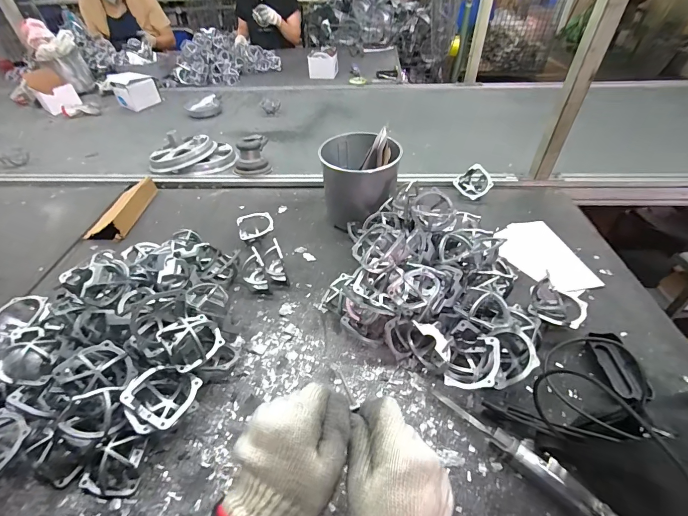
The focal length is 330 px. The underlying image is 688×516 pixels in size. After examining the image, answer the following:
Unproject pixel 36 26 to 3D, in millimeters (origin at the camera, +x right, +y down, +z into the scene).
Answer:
(-1300, -979, 1412)

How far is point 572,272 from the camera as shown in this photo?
698 mm

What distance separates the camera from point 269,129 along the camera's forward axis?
136.4 centimetres

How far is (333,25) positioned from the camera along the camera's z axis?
91.36 inches

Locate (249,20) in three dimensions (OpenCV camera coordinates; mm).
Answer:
(-624, -1567, 2203)

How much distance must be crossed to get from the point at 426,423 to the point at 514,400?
0.141m

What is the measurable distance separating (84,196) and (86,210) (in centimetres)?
8.7

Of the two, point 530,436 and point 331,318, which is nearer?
point 530,436

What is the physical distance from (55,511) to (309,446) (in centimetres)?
38.8

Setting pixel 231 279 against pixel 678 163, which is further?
pixel 678 163

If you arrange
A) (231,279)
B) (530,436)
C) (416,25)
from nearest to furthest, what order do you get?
(530,436), (231,279), (416,25)

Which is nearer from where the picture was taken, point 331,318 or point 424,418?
point 424,418

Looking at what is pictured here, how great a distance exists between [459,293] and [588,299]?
0.984 feet

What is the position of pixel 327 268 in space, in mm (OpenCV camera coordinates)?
(-35, 23, 718)

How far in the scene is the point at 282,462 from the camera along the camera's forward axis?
279 mm

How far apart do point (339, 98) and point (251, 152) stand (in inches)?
25.68

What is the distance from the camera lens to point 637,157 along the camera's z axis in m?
1.243

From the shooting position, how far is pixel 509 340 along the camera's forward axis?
1.783 ft

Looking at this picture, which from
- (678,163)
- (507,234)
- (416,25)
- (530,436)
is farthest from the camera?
(416,25)

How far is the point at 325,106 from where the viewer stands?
1.428 m

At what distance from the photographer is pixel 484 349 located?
20.38 inches

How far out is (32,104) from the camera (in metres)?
1.480

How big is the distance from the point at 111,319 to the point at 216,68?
64.88 inches
